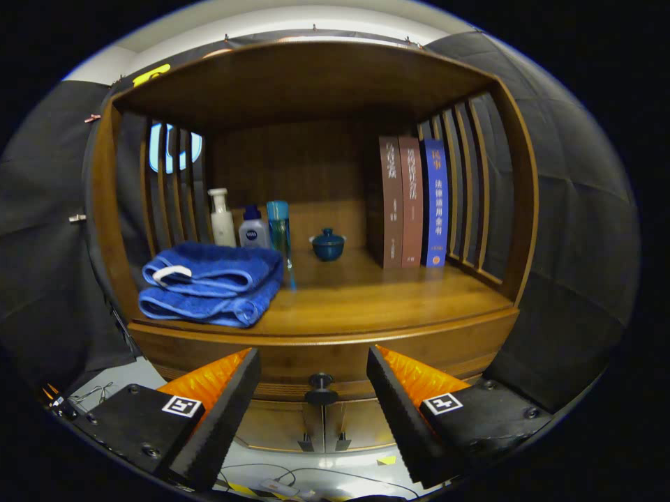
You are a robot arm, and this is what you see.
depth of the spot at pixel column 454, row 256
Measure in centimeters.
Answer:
40.5 cm
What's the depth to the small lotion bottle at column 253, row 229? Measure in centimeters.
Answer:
42.9 cm
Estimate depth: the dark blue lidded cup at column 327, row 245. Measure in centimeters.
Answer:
43.6 cm
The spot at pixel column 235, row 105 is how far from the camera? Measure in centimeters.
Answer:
31.1 cm
